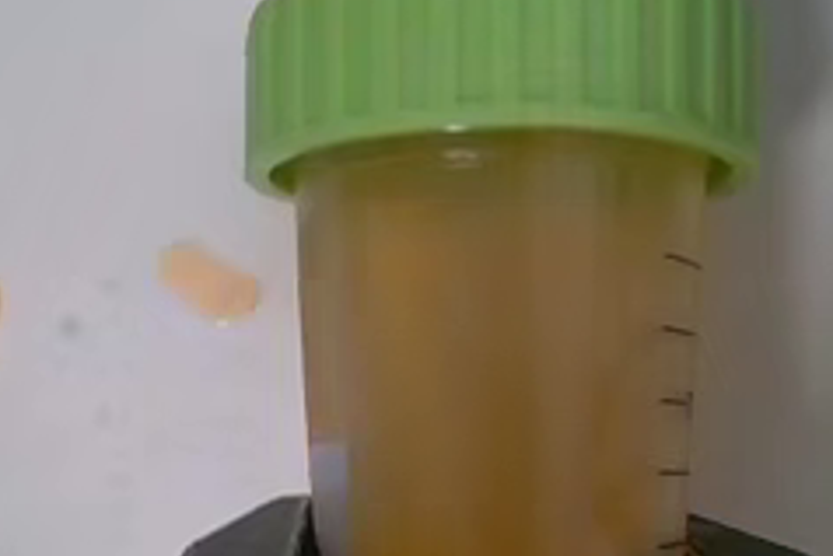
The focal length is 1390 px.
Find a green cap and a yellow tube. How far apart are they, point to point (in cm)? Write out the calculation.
Green cap: pixel (495, 29), depth ≈ 7.8 cm
Yellow tube: pixel (495, 281), depth ≈ 8.2 cm
Offset across the image ≈ 1.4 cm
Depth offset = 8.2 − 7.8 = 0.4 cm
Distance = √(offset across the image² + depth offset²) = √(1.4² + 0.4²) = 1.5 cm
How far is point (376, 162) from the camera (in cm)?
8.4
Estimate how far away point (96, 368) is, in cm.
12.5
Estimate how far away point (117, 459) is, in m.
0.125
